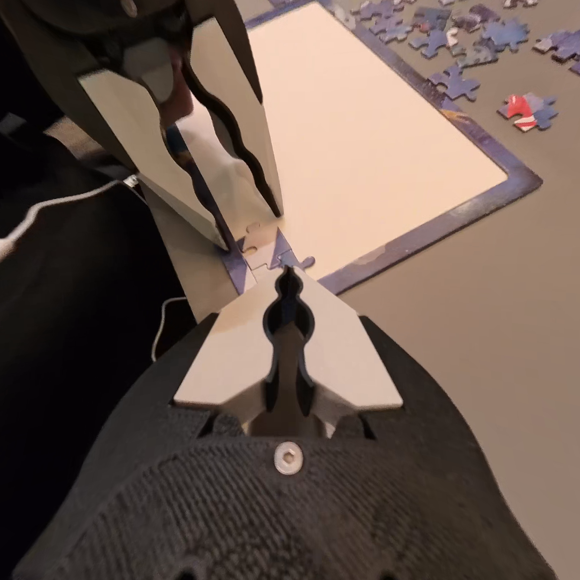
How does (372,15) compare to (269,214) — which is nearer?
(269,214)

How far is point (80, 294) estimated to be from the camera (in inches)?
5.71

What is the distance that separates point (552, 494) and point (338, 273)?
14.8 centimetres

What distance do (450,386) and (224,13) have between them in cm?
22.6

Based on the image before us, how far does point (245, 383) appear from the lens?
6.9 cm

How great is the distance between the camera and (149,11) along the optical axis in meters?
0.109

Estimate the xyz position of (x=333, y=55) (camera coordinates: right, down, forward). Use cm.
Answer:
(4.1, -21.8, 22.6)

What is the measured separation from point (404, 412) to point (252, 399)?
0.040 m

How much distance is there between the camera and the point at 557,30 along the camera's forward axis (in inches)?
8.09

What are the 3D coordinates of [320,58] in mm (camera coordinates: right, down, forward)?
(28, -216, 227)

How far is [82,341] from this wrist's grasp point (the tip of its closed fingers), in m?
0.128

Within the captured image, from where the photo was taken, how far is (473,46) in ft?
0.689

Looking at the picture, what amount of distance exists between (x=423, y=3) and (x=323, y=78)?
0.133m

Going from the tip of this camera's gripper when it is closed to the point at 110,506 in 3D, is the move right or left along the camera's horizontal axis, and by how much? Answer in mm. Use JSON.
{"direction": "left", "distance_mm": 32}

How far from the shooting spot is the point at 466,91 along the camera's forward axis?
19.5cm

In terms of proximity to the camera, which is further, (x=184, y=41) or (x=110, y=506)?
(x=184, y=41)

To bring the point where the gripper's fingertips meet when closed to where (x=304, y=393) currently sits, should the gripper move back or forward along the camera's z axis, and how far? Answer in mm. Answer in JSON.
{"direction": "back", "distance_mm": 76}

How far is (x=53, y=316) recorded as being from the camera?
0.428ft

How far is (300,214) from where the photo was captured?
177 mm

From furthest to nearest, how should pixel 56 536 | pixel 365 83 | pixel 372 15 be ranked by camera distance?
pixel 372 15, pixel 365 83, pixel 56 536

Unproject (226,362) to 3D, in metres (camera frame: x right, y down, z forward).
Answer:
(-0.020, 0.022, 0.075)

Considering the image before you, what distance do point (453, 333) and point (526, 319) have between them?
0.135 feet

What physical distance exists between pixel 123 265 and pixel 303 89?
21.1cm

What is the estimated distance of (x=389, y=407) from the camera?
0.209ft

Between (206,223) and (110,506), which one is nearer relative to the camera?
(110,506)

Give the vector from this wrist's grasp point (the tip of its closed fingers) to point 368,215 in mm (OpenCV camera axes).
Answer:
(55, -38, 18)

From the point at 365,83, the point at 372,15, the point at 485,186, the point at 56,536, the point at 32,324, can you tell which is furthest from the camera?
the point at 372,15
